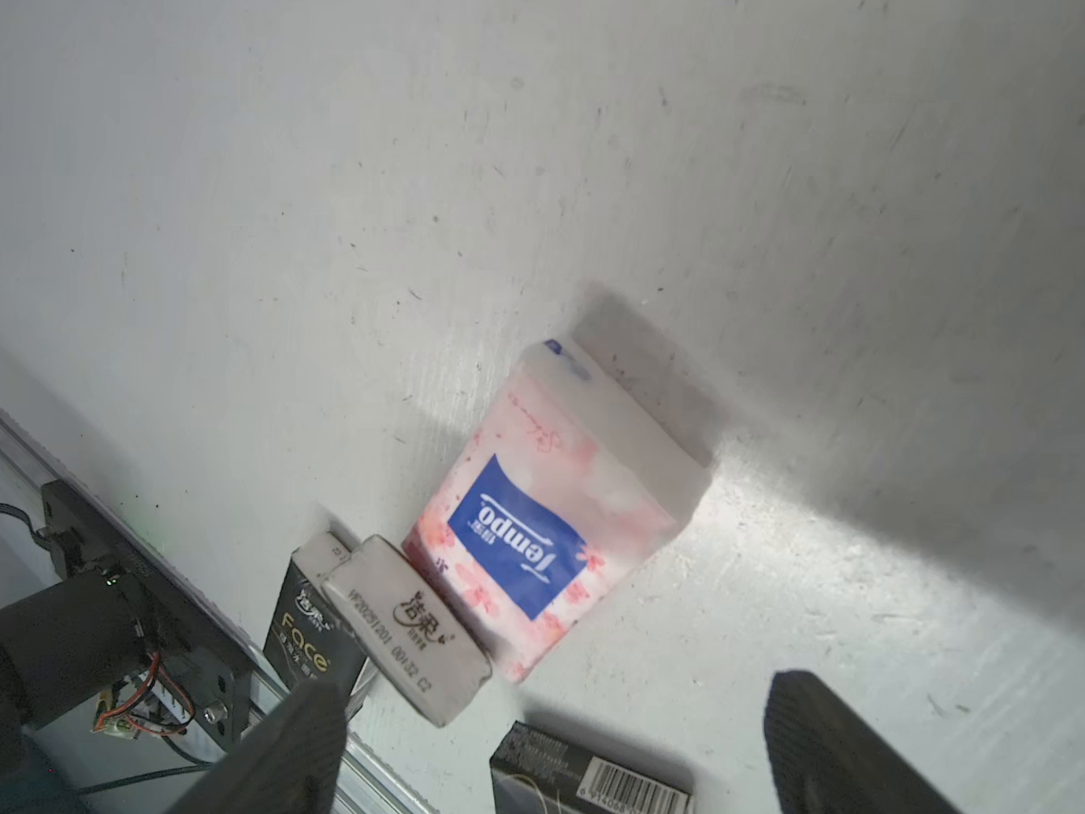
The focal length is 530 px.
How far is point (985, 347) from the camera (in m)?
0.094
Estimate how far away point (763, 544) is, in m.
0.122
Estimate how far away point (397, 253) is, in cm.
15.5
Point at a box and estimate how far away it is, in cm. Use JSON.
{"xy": [568, 796], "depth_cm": 15.4}
